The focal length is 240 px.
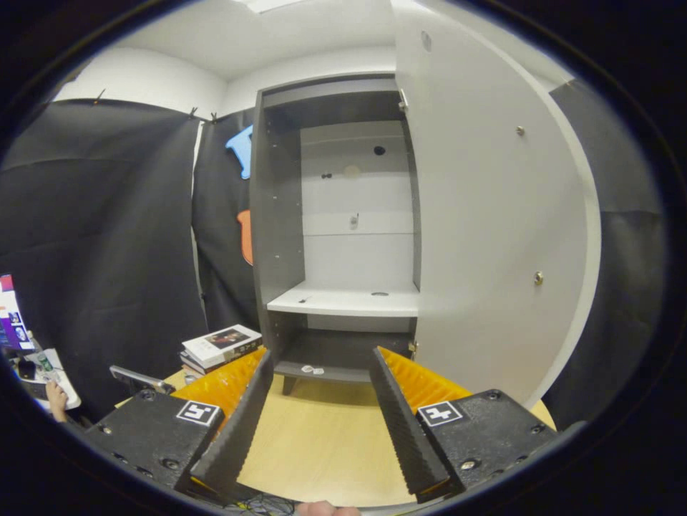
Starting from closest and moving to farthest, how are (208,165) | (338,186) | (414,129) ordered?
(414,129) → (338,186) → (208,165)

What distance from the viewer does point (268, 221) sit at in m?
0.532

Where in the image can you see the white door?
[491, 251]

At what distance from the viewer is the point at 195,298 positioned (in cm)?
101.1

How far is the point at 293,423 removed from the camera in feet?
1.344

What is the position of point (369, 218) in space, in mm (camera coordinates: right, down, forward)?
(83, -139, 711)

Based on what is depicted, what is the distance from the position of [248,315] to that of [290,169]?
800mm

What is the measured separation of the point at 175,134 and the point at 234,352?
1282mm

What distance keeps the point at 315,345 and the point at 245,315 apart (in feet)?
1.812

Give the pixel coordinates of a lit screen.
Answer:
[4,312]

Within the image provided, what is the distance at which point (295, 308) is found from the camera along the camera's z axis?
50.4 centimetres

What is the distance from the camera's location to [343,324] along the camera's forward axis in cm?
77.1

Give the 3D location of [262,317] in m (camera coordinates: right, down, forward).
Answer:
(-0.189, 0.160, 0.505)

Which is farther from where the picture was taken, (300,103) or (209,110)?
(209,110)

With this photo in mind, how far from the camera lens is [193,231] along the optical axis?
3.370 feet

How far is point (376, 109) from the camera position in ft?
1.808

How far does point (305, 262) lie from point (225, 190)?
66.6cm

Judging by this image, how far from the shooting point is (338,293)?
61.3 cm

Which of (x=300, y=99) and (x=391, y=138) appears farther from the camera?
(x=391, y=138)

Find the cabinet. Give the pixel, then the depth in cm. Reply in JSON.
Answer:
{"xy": [348, 236], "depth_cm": 73.0}
